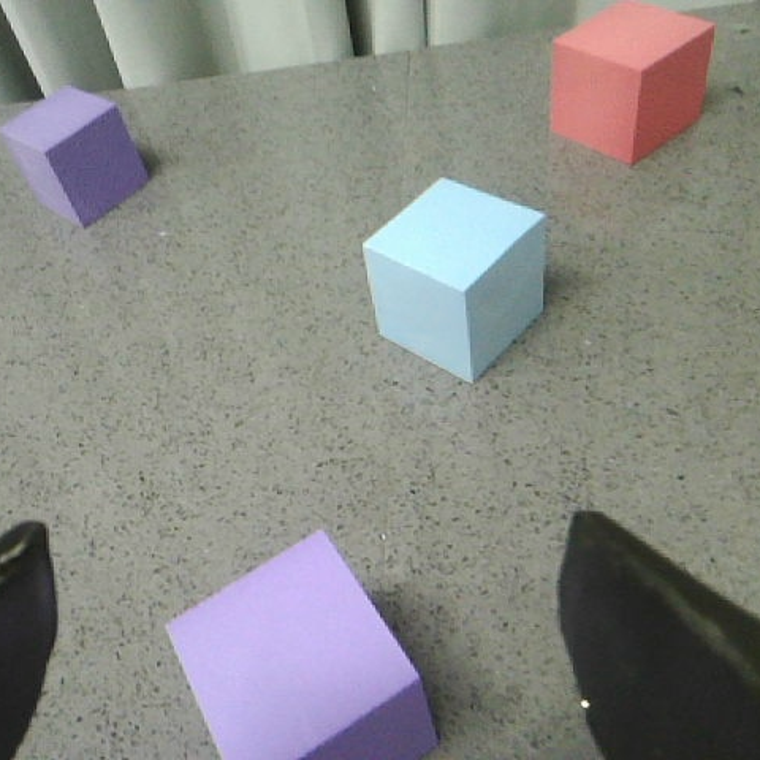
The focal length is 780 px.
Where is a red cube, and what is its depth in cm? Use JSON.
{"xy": [627, 79], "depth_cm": 42.5}
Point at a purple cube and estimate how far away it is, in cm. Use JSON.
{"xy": [303, 667], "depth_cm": 23.7}
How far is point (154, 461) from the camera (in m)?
0.381
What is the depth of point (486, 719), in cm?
27.4
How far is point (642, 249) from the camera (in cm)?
41.0
